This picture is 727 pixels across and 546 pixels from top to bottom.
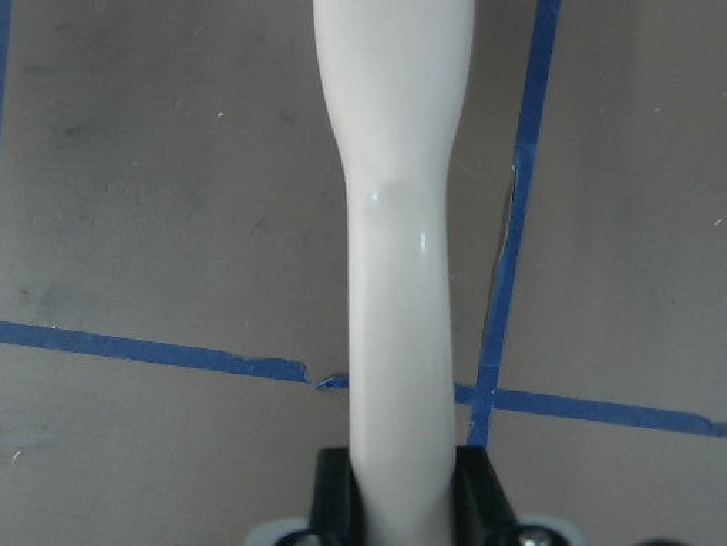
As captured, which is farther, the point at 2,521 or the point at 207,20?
the point at 2,521

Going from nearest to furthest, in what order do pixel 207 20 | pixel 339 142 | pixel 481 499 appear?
1. pixel 481 499
2. pixel 339 142
3. pixel 207 20

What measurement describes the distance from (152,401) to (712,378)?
26.0cm

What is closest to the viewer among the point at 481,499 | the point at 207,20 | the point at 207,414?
the point at 481,499

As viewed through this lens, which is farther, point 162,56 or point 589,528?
point 589,528

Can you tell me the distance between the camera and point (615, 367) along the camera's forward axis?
30.9 cm

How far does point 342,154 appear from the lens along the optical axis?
15.9cm

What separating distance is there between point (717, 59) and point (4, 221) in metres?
0.32

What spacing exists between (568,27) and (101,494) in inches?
11.86

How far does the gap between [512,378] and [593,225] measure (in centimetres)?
7.9

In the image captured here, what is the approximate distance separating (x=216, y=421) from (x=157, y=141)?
0.430 feet

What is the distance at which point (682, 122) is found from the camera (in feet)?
0.96

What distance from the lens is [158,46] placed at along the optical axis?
11.14 inches

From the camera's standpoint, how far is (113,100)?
0.938ft

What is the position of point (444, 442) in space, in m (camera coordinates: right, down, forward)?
(0.018, 0.037, 0.146)

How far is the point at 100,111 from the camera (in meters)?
0.29

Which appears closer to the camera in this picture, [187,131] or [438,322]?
[438,322]

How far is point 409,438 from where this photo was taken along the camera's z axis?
143mm

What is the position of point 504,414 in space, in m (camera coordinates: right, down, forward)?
(0.066, 0.066, 0.311)

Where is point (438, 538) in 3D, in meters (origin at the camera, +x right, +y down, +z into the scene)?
(0.016, 0.057, 0.144)

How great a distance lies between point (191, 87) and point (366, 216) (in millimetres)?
170

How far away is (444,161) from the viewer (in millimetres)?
157

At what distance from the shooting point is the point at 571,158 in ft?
0.96
